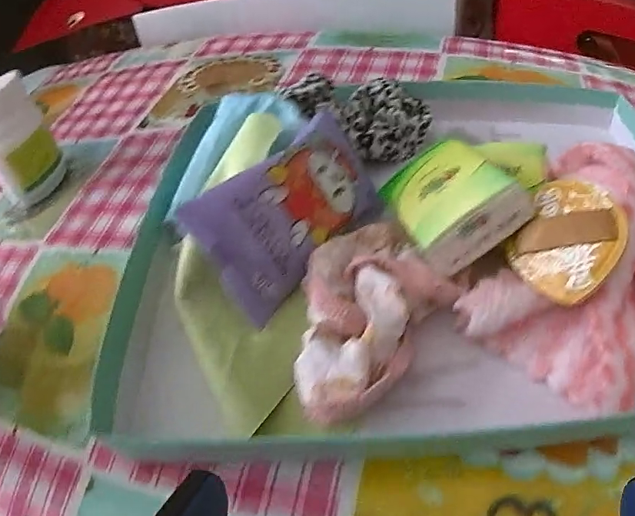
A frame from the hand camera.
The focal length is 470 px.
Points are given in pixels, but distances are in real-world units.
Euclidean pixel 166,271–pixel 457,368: 16 cm
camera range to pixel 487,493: 15 cm
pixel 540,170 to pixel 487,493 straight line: 15 cm
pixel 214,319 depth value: 20 cm
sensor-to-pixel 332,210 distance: 22 cm
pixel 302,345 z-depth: 20 cm
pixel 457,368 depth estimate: 19 cm
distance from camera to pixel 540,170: 21 cm
